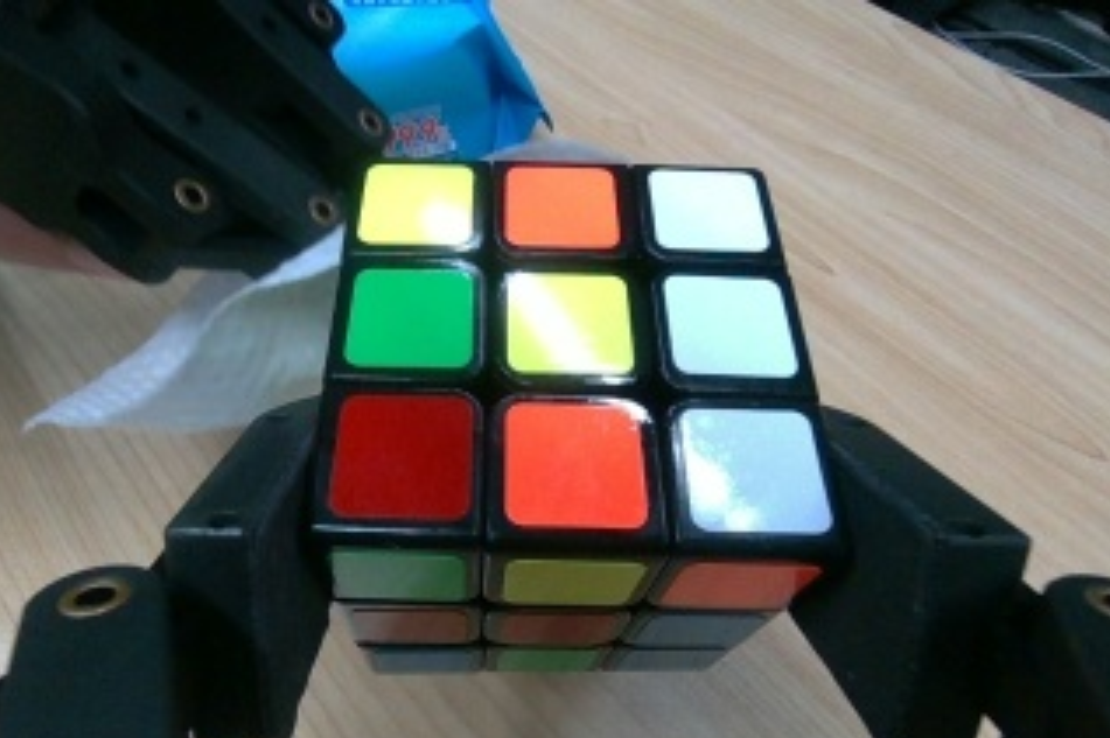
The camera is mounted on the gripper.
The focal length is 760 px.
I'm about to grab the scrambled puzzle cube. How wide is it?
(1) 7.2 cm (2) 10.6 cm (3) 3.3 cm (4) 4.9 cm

(4) 4.9 cm

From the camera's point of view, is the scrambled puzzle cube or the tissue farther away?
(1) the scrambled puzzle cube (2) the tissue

(2) the tissue

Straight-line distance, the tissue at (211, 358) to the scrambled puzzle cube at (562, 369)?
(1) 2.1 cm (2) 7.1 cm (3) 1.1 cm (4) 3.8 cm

(2) 7.1 cm

